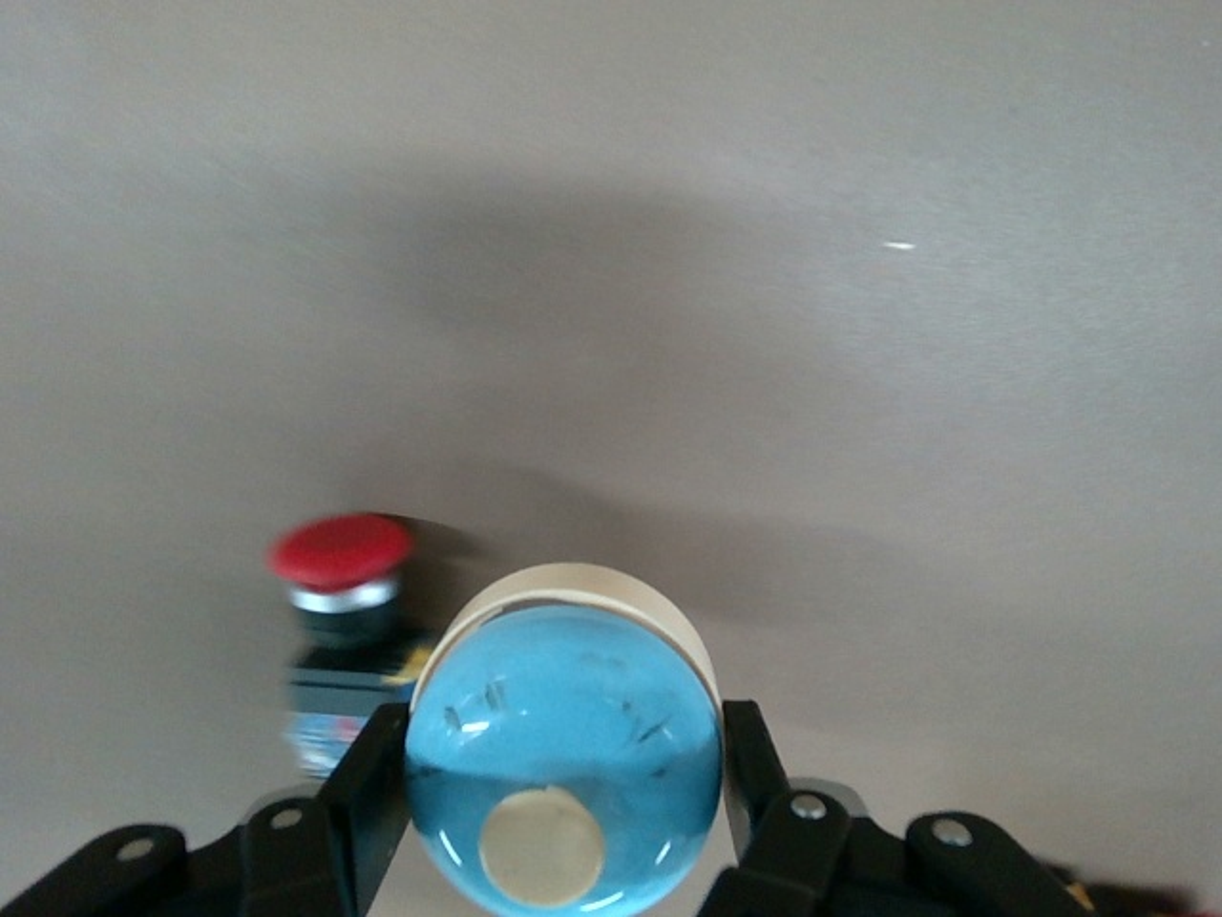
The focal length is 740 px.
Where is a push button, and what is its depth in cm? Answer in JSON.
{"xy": [342, 560], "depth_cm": 21.0}
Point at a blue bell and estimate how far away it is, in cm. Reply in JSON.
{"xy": [566, 755], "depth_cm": 12.0}
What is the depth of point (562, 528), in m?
0.23
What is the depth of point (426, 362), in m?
0.22
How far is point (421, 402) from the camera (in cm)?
22.3
